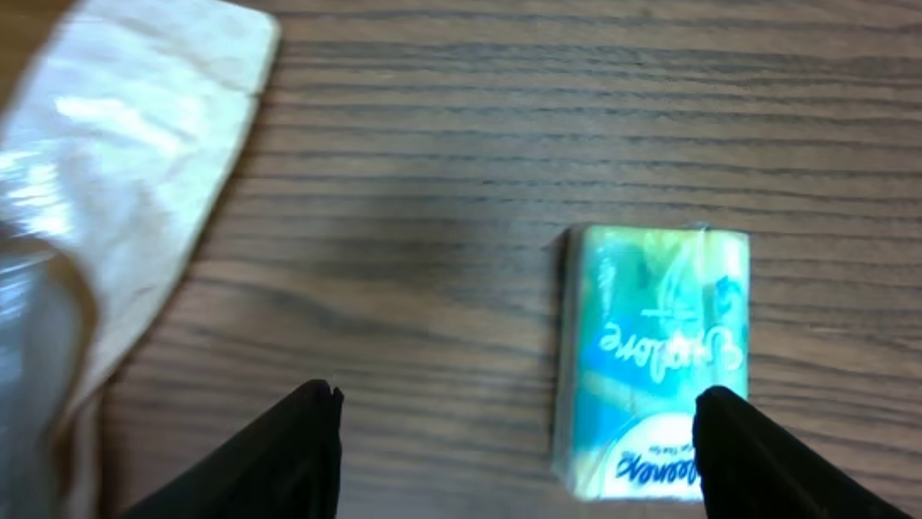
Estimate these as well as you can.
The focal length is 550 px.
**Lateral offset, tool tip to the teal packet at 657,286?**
3.4 cm right

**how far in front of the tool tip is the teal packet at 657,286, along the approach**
5.7 cm

